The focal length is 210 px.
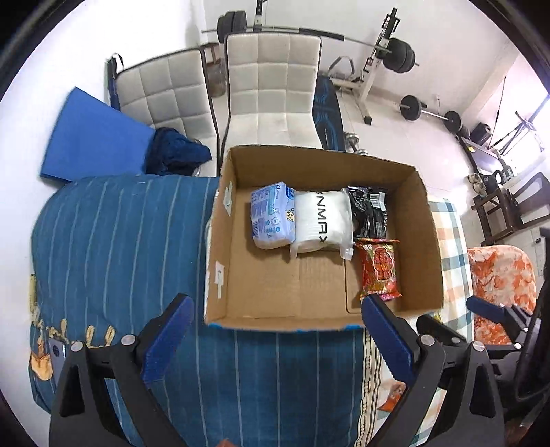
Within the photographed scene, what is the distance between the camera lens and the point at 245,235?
1.168 ft

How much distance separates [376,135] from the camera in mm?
1471

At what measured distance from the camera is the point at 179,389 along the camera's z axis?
0.259m

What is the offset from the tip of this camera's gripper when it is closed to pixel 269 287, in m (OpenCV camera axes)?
(-0.012, 0.051, 0.200)

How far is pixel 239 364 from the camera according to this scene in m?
0.288

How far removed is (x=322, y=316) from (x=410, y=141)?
6.341ft

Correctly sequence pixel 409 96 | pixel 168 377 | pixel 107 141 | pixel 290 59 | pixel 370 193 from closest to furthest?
pixel 168 377 → pixel 370 193 → pixel 107 141 → pixel 290 59 → pixel 409 96

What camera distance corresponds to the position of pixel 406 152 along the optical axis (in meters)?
1.451

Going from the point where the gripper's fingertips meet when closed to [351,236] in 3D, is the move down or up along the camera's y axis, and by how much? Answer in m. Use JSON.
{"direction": "up", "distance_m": 0.032}

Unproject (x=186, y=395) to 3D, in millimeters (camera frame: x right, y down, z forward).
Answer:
(-153, 275, 257)

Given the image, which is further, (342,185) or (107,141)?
(107,141)

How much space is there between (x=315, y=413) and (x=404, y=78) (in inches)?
101.44

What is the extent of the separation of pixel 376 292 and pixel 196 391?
13.47 inches

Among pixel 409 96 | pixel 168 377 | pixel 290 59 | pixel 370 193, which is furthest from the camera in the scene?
pixel 409 96

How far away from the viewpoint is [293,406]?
26.6cm

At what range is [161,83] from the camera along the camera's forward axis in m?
0.545

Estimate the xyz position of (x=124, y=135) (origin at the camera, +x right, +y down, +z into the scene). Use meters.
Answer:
(-0.531, -0.344, 0.536)

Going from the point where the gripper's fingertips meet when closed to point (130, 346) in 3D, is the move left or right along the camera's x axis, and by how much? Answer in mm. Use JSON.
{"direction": "left", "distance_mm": 58}

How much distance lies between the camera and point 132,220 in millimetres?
344

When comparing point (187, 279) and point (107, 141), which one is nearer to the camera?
point (187, 279)

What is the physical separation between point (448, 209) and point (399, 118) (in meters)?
1.816

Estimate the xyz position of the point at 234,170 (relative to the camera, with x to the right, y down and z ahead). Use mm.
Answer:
(-71, -108, 338)

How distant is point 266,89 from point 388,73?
1656 mm

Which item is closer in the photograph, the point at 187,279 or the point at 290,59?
the point at 187,279

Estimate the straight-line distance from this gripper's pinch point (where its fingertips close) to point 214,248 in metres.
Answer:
0.152

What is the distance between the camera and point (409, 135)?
5.085ft

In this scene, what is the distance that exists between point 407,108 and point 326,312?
7.275ft
